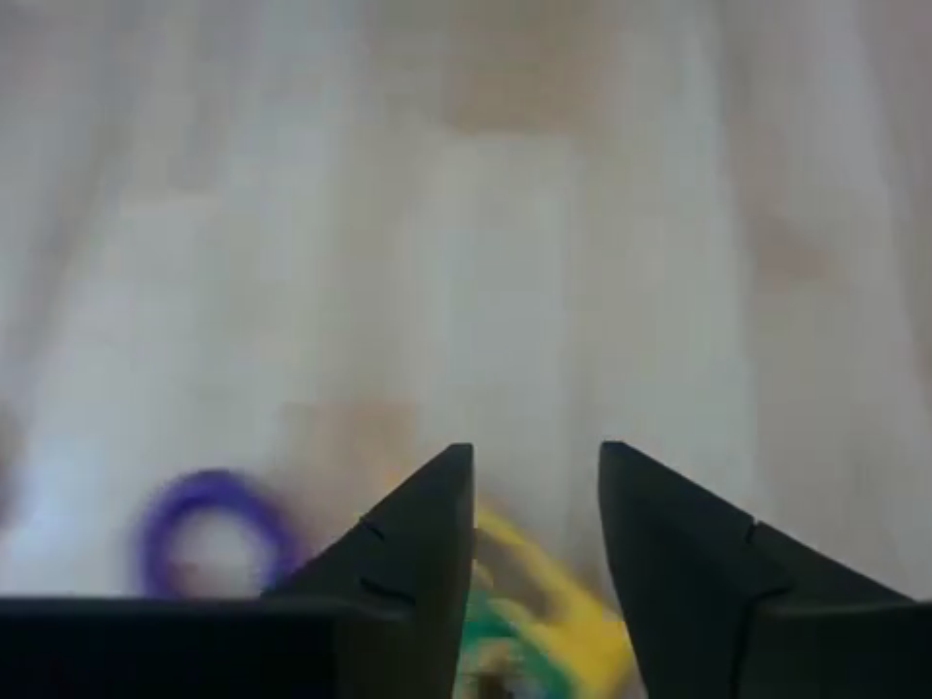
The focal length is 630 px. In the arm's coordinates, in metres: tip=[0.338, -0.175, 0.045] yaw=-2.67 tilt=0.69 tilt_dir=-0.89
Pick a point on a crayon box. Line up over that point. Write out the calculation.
Crayon box: at (525, 620)
Where the gripper would land: (562, 500)
Error right in the image ≈ -0.010 m
Error up in the image ≈ -0.029 m
Image right, in the arm's axes = (cos(yaw), sin(yaw)) = (cos(-2.67), sin(-2.67)) = (-0.891, -0.454)
Image up, in the arm's axes = (-sin(yaw), cos(yaw)) = (0.454, -0.891)
Move = error right * image right + error up * image up = -0.010 * (-0.891, -0.454) + (-0.029) * (0.454, -0.891) = (-0.004, 0.030) m
Goal = tip + move = (0.338, -0.175) + (-0.004, 0.030) = (0.334, -0.145) m
Distance to move = sqrt((-0.004)^2 + 0.030^2) = 0.030 m
Lined up to begin with (within 0.02 m)? 0.030 >= 0.02, so no
